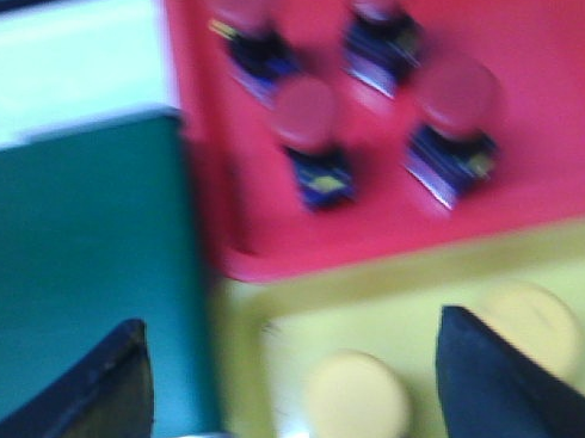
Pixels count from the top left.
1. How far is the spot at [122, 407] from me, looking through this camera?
3.8 inches
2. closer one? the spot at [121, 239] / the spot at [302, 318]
the spot at [121, 239]
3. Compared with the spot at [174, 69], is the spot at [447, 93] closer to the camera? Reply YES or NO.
YES
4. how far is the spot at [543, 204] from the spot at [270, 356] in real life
6.2 inches
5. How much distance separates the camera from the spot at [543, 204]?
11.5 inches
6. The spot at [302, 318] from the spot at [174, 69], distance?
6.5 inches
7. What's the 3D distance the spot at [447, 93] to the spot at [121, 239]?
6.4 inches
